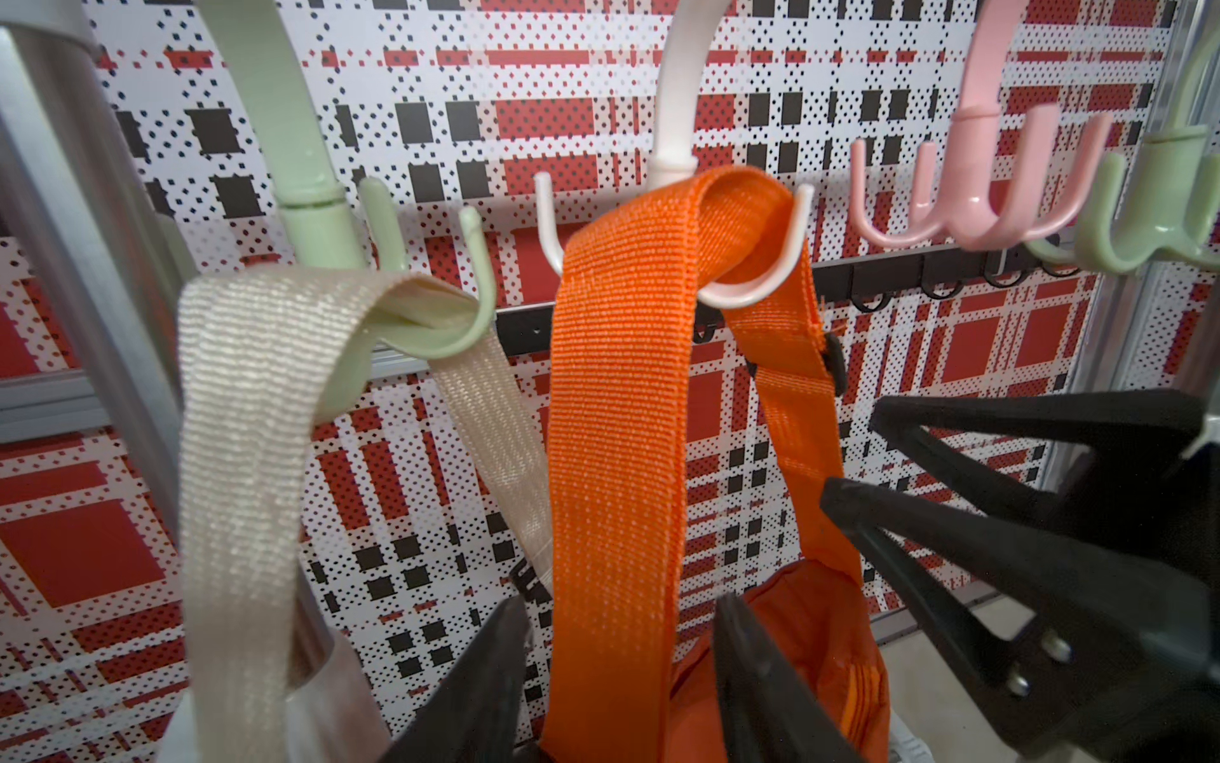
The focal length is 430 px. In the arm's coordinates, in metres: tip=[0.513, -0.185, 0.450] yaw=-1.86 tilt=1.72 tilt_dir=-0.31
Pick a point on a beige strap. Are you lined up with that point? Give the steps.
Beige strap: pixel (243, 396)
Where the gripper would land, going straight down: (623, 681)
Offset right in the image ≈ -0.054 m
Offset up in the image ≈ -0.012 m, after correcting for the viewing angle (in raw pixels, the point is above the landing spot)
Image right, in the arm's axes = (cos(yaw), sin(yaw)) = (cos(-1.86), sin(-1.86)) = (-0.285, -0.958)
Image up, in the arm's axes = (-sin(yaw), cos(yaw)) = (0.958, -0.285)
Move = offset right * image right + offset up * image up = -0.054 * (-0.285, -0.958) + (-0.012) * (0.958, -0.285) = (0.004, 0.055) m
New position = tip + move = (0.513, -0.185) + (0.004, 0.055) = (0.517, -0.130) m
Length of the move = sqrt(0.004^2 + 0.055^2) = 0.055 m
Lined up (within 0.02 m)? 0.055 >= 0.02, so no
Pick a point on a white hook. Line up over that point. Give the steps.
White hook: pixel (677, 145)
Where the gripper would land, going straight down: (623, 681)
Offset right in the image ≈ 0.027 m
Offset up in the image ≈ 0.058 m
Image right, in the arm's axes = (cos(yaw), sin(yaw)) = (cos(-1.86), sin(-1.86)) = (-0.285, -0.958)
Image up, in the arm's axes = (-sin(yaw), cos(yaw)) = (0.958, -0.285)
Move = offset right * image right + offset up * image up = 0.027 * (-0.285, -0.958) + 0.058 * (0.958, -0.285) = (0.048, -0.042) m
New position = tip + move = (0.513, -0.185) + (0.048, -0.042) = (0.561, -0.227) m
Length of the move = sqrt(0.048^2 + (-0.042)^2) = 0.064 m
Lined up before moving (within 0.02 m)? 0.064 >= 0.02, so no
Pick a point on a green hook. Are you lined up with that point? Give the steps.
Green hook: pixel (310, 218)
Where the gripper would land, going straight down: (623, 681)
Offset right in the image ≈ -0.063 m
Offset up in the image ≈ 0.029 m
Image right, in the arm's axes = (cos(yaw), sin(yaw)) = (cos(-1.86), sin(-1.86)) = (-0.285, -0.958)
Image up, in the arm's axes = (-sin(yaw), cos(yaw)) = (0.958, -0.285)
Move = offset right * image right + offset up * image up = -0.063 * (-0.285, -0.958) + 0.029 * (0.958, -0.285) = (0.046, 0.052) m
New position = tip + move = (0.513, -0.185) + (0.046, 0.052) = (0.559, -0.133) m
Length of the move = sqrt(0.046^2 + 0.052^2) = 0.069 m
Lined up (within 0.02 m)? 0.069 >= 0.02, so no
